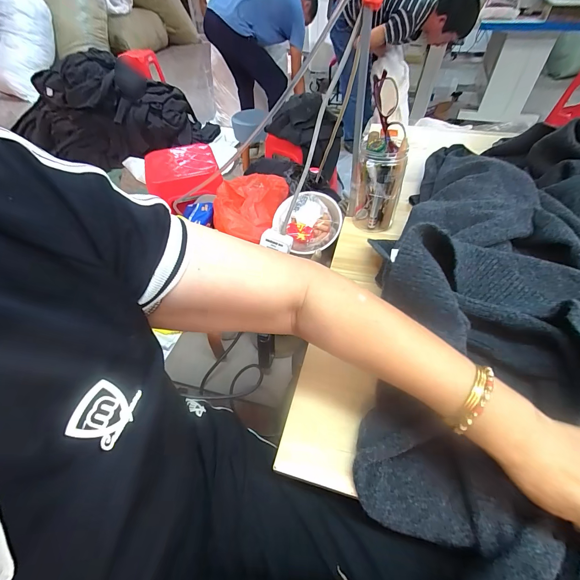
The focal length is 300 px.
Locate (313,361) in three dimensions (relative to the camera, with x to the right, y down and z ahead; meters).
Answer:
(0.032, 0.099, 0.410)

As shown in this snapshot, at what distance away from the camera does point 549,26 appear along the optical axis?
1.745 metres

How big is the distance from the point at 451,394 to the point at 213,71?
283.9 centimetres

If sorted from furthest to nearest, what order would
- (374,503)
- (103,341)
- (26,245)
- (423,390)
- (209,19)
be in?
(209,19), (374,503), (423,390), (103,341), (26,245)

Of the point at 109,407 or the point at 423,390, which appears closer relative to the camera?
the point at 109,407

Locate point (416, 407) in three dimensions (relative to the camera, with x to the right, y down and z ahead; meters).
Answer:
(0.138, 0.128, 0.326)

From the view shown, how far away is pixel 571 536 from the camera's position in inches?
10.51

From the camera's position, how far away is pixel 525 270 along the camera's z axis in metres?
0.398

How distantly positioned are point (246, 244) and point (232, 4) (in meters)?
1.990

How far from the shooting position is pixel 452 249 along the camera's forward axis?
14.44 inches

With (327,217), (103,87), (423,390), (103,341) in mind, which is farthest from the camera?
(103,87)

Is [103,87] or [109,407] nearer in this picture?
[109,407]

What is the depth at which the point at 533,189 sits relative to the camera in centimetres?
49.0

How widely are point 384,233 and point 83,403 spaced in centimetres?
54.2

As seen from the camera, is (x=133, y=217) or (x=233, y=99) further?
(x=233, y=99)

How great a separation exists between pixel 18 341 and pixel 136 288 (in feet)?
0.202

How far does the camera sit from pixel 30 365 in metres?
0.150

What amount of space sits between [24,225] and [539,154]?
2.560ft

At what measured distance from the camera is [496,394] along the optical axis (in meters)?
0.242

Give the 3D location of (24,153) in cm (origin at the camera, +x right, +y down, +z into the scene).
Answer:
(-13.6, -7.0, 15.2)

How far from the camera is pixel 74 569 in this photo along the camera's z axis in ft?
0.527

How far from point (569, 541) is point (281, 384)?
404mm

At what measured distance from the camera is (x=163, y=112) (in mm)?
2333
